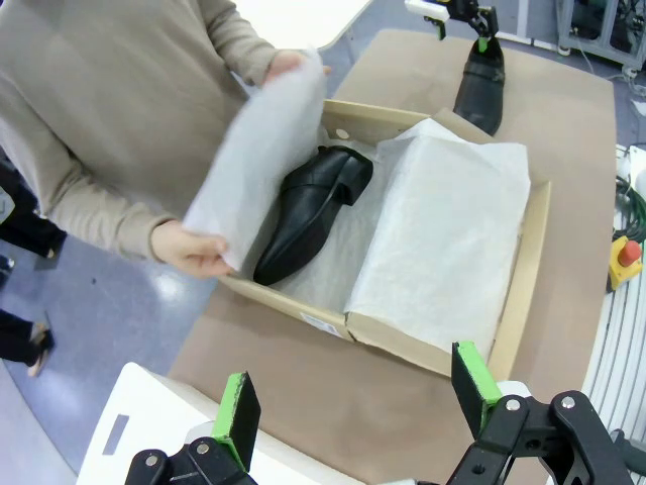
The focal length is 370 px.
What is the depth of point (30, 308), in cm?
212.0
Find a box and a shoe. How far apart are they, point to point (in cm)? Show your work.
Box: pixel (368, 125), depth ≈ 58.4 cm
Shoe: pixel (337, 174), depth ≈ 53.3 cm
Offset in the image plane ≈ 10.9 cm
Depth offset = 58.4 - 53.3 = 5.1 cm
Total distance = sqrt(offset in the image plane^2 + depth offset^2) = sqrt(10.9^2 + 5.1^2) = 12.0 cm
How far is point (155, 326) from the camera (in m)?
1.739
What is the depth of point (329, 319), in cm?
40.7
